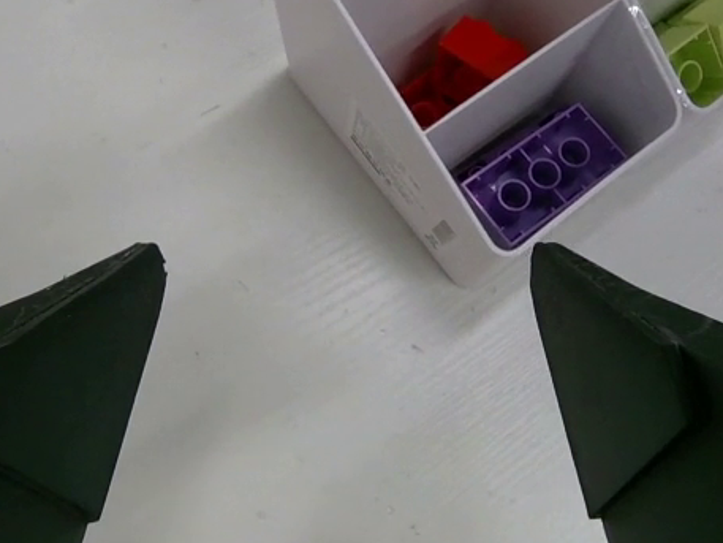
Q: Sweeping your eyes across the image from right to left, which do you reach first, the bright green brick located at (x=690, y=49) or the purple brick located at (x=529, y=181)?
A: the bright green brick
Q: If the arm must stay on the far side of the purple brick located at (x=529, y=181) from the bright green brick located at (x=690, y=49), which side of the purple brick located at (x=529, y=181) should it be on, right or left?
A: left
